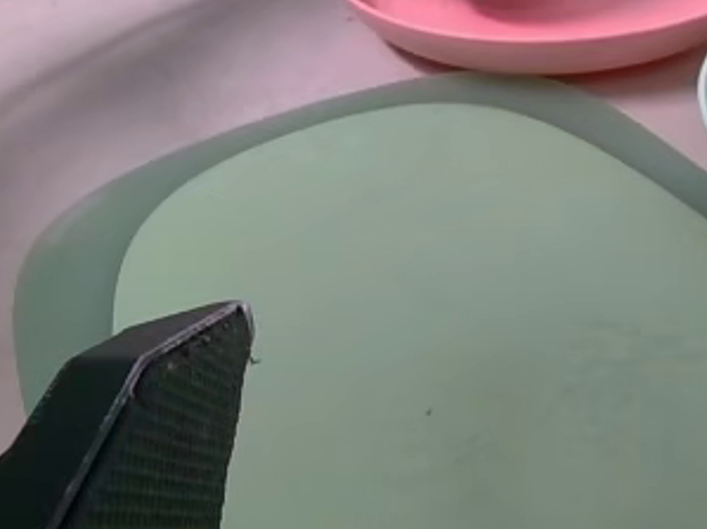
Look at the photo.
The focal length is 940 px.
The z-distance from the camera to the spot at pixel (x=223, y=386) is 0.10m.
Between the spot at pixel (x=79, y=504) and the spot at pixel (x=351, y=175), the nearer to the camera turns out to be the spot at pixel (x=79, y=504).
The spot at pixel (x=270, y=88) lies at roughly 0.39m from the camera.
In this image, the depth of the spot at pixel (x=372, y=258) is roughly 0.29m.
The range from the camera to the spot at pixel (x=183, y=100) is 0.39m.
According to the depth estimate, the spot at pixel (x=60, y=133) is 0.39m from the camera.
